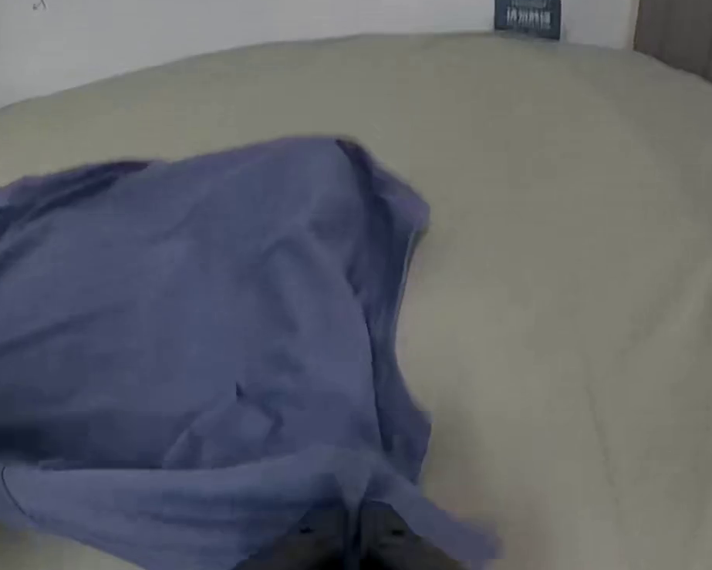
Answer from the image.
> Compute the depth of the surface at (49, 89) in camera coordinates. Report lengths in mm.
1019 millimetres
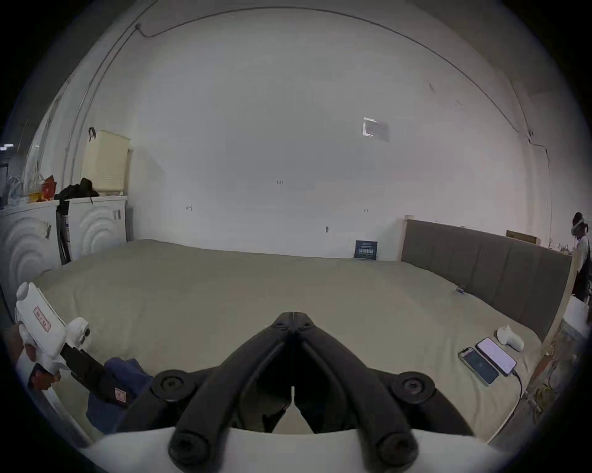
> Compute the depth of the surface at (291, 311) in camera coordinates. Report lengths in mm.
486 millimetres
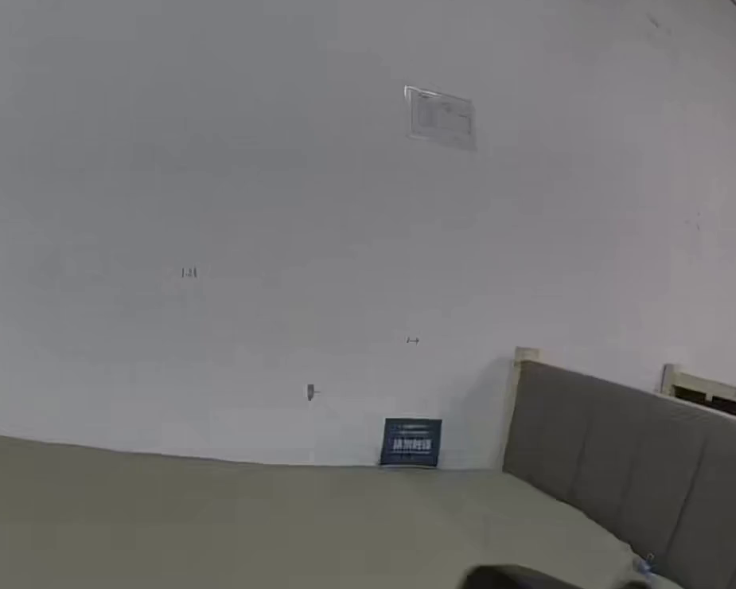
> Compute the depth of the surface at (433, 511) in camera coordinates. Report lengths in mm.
893 millimetres
